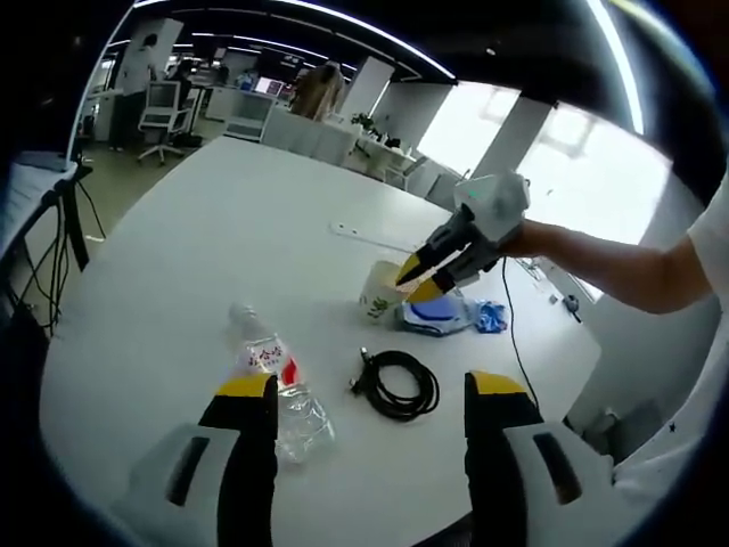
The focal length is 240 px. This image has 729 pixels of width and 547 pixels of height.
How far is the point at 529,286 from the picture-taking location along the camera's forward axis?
40.86 inches

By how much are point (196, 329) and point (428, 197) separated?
235.5 centimetres

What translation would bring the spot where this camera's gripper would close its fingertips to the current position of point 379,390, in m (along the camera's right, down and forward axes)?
(0.013, 0.096, 0.146)

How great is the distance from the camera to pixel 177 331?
0.661 ft

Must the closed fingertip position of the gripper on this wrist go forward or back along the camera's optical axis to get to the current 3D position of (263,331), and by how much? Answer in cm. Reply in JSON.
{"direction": "forward", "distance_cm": 9.7}

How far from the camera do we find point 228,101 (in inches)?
132.26

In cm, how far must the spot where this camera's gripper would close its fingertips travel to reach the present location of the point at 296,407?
10.5

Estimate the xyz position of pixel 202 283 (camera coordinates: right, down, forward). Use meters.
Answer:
(-0.229, 0.016, 0.267)

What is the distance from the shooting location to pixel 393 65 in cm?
428.6

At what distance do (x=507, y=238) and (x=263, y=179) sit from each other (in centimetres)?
61.5

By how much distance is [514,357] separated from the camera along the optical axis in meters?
0.475

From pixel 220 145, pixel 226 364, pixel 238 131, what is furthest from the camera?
pixel 238 131

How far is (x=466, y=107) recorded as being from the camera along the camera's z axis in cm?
329.8

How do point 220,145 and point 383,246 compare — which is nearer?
point 383,246

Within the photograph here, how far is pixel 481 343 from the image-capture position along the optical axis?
46.0cm

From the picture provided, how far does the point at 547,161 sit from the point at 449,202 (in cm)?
148.9

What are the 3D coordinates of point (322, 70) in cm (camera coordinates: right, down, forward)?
(-52.3, -218.7, 188.9)

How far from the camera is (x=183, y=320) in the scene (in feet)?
0.708

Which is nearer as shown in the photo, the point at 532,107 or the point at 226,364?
the point at 226,364

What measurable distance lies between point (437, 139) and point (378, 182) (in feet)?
12.135

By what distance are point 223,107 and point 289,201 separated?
5.160m

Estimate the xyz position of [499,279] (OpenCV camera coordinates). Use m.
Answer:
(0.501, 0.033, 0.843)

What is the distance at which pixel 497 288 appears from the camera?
758 mm

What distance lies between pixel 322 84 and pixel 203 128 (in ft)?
9.016

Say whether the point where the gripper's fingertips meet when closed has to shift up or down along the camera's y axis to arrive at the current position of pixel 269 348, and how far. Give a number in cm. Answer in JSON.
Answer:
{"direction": "down", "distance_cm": 2.0}

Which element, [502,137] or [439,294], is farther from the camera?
[502,137]

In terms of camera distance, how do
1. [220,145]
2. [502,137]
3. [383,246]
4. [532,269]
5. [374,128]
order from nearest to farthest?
[383,246]
[220,145]
[532,269]
[502,137]
[374,128]
